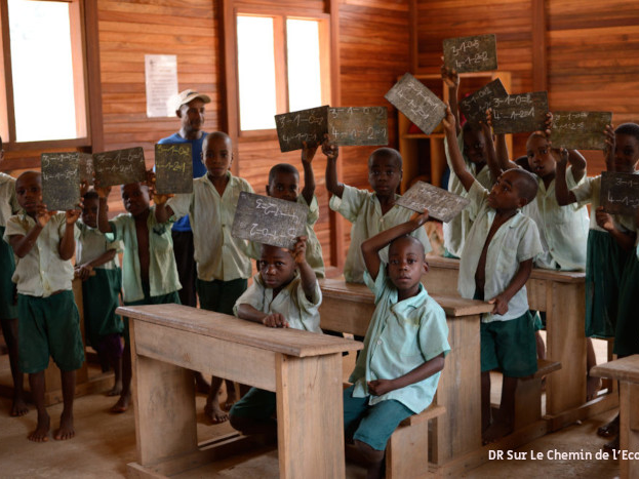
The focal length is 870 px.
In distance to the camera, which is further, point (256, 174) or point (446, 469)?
point (256, 174)

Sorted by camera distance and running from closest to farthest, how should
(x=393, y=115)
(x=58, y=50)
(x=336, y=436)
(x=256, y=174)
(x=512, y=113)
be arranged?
(x=336, y=436) → (x=512, y=113) → (x=58, y=50) → (x=256, y=174) → (x=393, y=115)

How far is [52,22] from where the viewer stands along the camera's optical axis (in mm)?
5646

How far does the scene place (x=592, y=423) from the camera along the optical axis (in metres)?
4.02

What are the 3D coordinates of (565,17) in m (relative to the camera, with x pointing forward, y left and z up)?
(7.35, -2.08, 1.87)

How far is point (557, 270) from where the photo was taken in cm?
410

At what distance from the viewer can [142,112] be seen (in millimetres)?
6052

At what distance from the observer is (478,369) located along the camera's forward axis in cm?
346

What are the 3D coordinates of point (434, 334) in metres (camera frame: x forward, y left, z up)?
(3.08, -0.41, -0.34)

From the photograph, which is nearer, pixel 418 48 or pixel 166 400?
pixel 166 400

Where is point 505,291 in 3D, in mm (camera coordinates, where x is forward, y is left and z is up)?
(3530, -752, -212)

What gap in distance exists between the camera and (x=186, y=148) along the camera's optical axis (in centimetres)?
404

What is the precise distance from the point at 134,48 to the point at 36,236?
243 centimetres

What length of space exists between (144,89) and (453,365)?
356 centimetres

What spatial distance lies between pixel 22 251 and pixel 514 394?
2.27 meters

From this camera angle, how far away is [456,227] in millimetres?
4637

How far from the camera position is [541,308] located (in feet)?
13.0

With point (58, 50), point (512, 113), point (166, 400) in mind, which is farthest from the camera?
point (58, 50)

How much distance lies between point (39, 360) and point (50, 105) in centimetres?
227

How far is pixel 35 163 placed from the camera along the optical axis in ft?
17.9

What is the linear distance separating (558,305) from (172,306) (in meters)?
1.71

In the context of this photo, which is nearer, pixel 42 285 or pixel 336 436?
pixel 336 436

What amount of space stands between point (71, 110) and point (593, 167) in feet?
13.5
